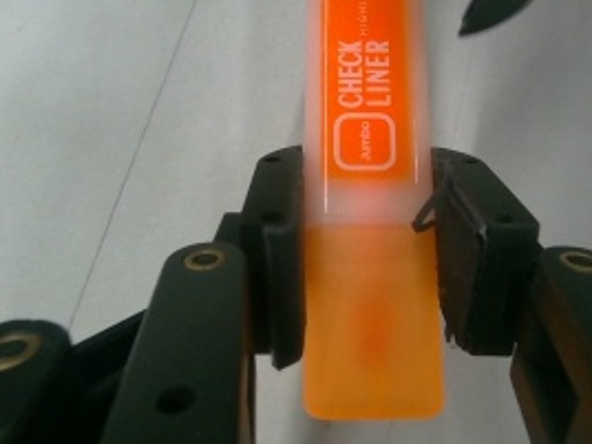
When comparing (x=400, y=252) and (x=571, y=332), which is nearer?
(x=571, y=332)

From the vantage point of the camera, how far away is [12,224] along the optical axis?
14.8cm

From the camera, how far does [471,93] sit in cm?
14.6

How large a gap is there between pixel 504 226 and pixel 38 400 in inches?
2.56

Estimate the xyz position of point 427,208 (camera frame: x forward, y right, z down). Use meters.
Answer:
(0.084, 0.023, -0.002)

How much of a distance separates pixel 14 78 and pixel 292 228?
0.132 metres

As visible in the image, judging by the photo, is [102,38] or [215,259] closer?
[215,259]

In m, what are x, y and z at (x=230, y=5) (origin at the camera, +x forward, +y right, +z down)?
(0.162, -0.021, -0.071)

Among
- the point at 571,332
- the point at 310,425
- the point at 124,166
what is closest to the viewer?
the point at 571,332

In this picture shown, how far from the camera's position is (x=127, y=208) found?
0.146 m

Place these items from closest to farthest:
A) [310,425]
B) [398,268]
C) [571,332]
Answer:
1. [571,332]
2. [398,268]
3. [310,425]

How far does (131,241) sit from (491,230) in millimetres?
106

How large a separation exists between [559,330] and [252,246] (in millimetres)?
47

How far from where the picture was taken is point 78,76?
160 mm

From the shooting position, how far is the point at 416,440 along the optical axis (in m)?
0.121

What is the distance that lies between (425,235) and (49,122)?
12.8cm

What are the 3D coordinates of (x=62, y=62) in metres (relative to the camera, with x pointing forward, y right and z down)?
(0.162, -0.075, -0.051)

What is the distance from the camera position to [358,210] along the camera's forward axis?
8.4 centimetres

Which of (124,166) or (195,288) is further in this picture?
(124,166)

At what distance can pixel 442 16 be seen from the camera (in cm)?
15.4

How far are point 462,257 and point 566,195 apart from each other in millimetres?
78

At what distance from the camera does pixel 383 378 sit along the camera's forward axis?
7.9 centimetres

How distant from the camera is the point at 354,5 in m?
0.092
